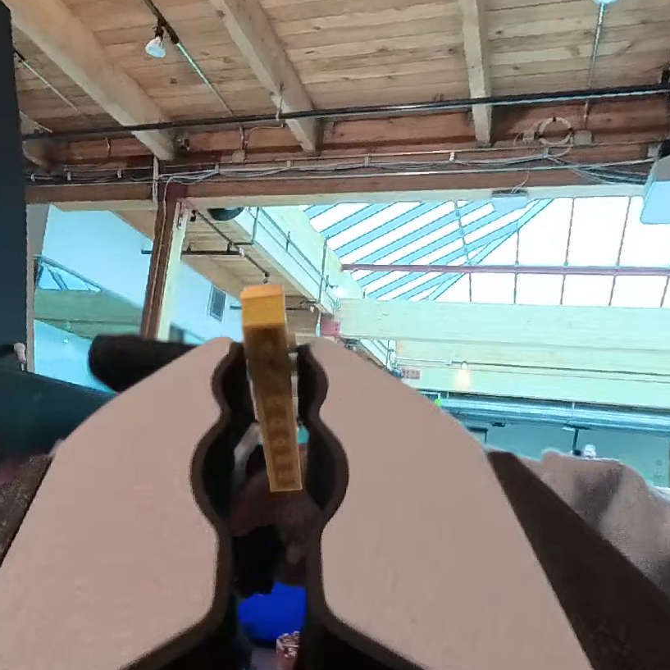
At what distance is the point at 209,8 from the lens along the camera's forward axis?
408.1cm

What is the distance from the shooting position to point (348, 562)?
76mm

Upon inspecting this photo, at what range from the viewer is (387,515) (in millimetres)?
84

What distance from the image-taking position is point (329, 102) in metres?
4.967

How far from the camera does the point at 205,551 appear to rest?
7.7 cm

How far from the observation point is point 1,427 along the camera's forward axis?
374 millimetres

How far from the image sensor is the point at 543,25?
13.113 ft

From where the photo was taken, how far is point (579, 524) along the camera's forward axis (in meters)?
0.084

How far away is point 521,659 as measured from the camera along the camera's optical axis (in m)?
0.066

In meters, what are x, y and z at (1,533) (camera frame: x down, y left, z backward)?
(0.025, 0.042, -0.077)
